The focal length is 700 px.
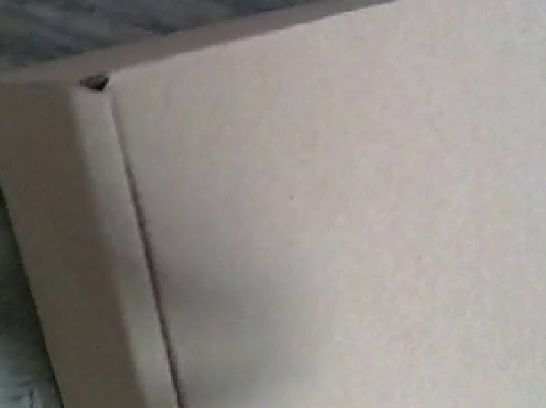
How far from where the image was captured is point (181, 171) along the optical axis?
9.5cm

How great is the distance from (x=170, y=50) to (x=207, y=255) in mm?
30

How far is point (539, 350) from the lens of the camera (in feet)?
0.637

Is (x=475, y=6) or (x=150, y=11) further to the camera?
(x=475, y=6)

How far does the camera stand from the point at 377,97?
0.417 ft

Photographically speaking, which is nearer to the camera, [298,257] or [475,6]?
[298,257]

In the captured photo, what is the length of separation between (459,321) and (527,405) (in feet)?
0.170

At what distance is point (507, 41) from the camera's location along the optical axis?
16.2 cm

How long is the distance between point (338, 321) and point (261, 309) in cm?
2.1

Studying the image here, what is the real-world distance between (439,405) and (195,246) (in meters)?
0.084

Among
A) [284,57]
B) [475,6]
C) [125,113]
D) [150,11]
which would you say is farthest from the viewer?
[475,6]

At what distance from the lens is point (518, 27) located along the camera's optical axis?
0.165 meters

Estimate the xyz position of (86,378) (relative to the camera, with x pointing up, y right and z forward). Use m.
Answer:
(-0.028, -0.030, 0.107)

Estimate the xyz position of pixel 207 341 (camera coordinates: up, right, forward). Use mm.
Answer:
(-20, -10, 101)

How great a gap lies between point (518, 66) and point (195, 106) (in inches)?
3.89

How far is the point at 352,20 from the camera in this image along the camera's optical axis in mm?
120

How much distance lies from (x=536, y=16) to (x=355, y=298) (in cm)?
8.7

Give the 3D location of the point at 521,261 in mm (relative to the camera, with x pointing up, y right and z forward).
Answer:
(-14, 61, 179)

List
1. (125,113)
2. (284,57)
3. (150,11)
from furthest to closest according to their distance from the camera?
(150,11) → (284,57) → (125,113)

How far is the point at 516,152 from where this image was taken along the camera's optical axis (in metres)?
0.171

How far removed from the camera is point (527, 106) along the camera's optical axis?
17.2 cm

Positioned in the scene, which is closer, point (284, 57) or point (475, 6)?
point (284, 57)

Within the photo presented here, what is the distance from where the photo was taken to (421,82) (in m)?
0.138
